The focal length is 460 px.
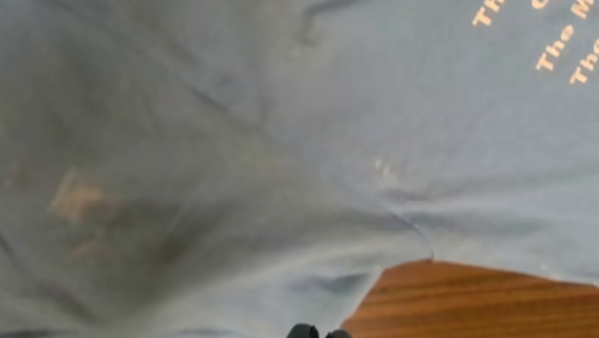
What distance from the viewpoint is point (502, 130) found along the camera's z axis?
21.0 centimetres

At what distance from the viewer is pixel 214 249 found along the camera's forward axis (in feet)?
0.692

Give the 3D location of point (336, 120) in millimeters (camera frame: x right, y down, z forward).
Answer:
(16, -20, 197)

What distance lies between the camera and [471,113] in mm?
204

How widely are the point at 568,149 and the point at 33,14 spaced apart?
0.775 ft

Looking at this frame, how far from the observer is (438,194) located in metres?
0.216

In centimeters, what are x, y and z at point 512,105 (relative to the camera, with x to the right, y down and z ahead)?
(9.8, -2.9, 20.6)

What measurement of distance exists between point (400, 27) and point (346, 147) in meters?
0.054

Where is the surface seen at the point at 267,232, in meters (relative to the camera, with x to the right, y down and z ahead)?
(-0.014, 0.029, 0.210)

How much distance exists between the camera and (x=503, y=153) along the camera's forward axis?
214mm

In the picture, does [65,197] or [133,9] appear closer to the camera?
[133,9]

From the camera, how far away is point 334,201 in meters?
0.210

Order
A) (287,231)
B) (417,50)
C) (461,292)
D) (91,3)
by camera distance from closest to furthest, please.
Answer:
(91,3) < (417,50) < (287,231) < (461,292)

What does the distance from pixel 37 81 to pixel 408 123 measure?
14.9 centimetres

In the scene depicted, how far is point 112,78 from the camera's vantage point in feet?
0.588

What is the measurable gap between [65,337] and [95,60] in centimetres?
13.3

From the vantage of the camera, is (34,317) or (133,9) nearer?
(133,9)

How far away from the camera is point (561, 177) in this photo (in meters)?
0.224

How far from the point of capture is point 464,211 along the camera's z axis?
8.73 inches

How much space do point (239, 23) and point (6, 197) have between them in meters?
0.118

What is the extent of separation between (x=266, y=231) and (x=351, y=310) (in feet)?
0.214

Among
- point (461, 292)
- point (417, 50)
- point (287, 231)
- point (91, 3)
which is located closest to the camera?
point (91, 3)

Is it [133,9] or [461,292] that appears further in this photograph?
[461,292]
